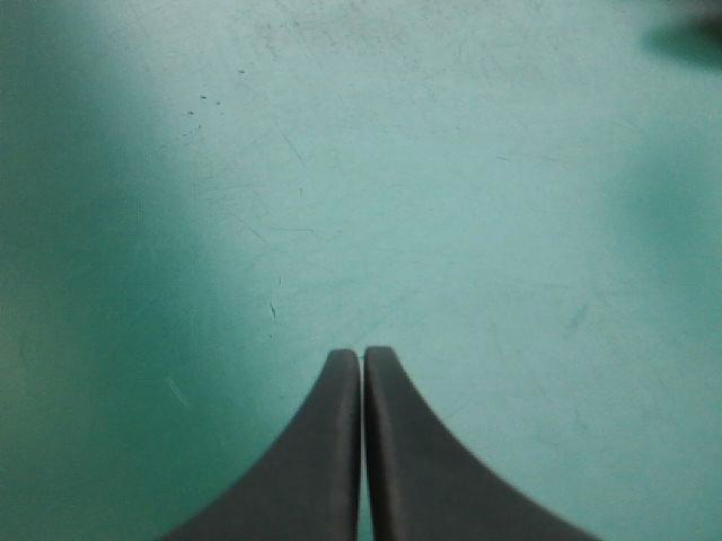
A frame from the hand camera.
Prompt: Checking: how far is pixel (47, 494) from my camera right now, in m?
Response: around 0.231 metres

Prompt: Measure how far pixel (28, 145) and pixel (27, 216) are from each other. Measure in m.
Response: around 0.050 metres

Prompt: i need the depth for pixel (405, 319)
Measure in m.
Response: around 0.265 metres

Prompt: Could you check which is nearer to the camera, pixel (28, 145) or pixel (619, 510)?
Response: pixel (619, 510)

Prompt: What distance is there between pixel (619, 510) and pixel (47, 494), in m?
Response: around 0.230 metres

